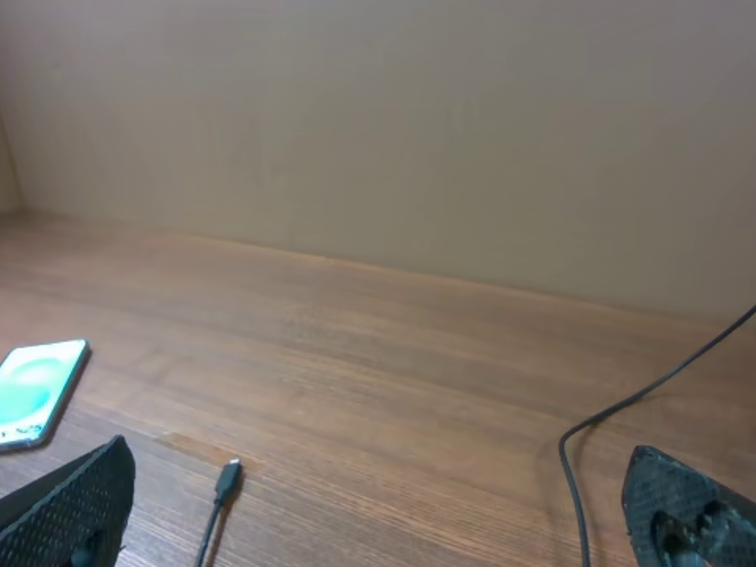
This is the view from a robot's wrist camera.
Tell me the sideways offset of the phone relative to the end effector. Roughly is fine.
Left by 11 in
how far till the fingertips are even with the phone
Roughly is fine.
9 in
